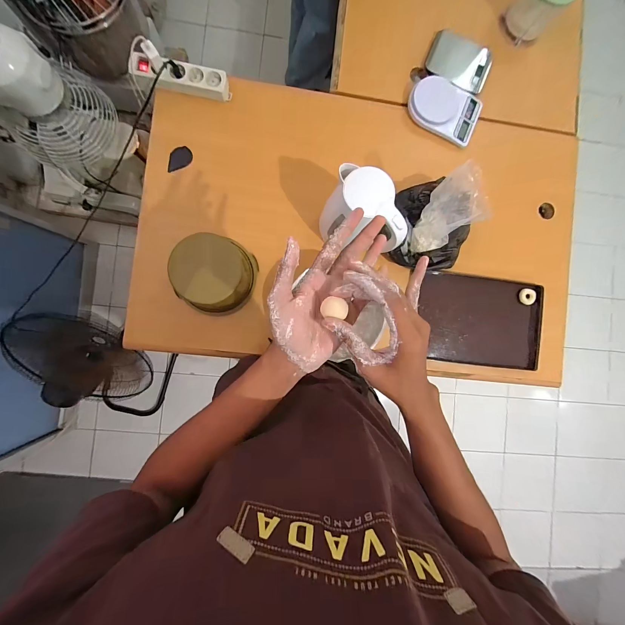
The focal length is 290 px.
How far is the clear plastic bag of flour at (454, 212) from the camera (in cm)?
67.3
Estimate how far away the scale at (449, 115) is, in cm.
78.6
